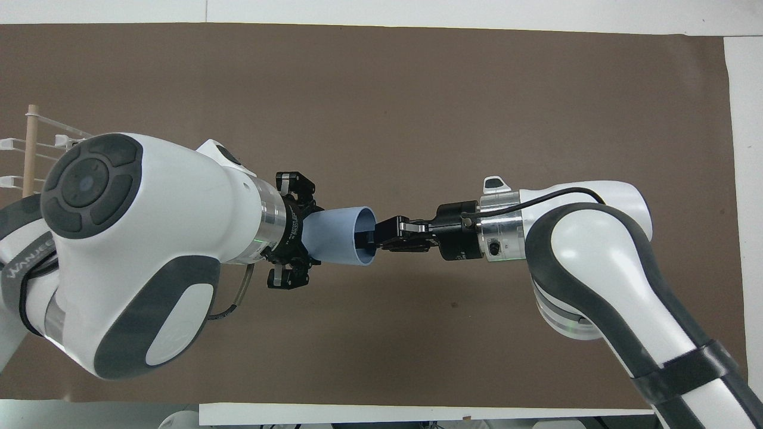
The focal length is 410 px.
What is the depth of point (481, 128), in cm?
87.4
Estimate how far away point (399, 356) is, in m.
0.825
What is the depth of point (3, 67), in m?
0.882
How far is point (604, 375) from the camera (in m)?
0.821
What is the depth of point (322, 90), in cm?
87.8
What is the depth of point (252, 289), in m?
0.839
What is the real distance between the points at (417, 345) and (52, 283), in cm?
66.6
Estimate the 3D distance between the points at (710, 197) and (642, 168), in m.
0.149
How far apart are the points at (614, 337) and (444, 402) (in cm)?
57.5
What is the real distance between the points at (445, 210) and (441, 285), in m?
0.365
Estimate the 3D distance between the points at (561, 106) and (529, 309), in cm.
44.0
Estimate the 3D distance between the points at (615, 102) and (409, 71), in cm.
45.1
